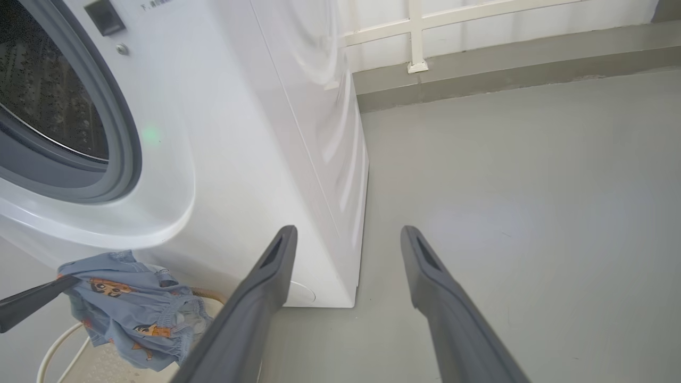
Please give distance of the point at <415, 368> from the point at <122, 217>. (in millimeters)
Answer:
460
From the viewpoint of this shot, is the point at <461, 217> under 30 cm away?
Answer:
no
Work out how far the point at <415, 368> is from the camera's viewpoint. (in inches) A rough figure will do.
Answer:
14
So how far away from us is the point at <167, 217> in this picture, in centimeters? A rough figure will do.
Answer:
33
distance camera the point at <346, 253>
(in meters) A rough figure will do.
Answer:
0.40
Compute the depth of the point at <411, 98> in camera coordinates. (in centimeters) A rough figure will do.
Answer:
87
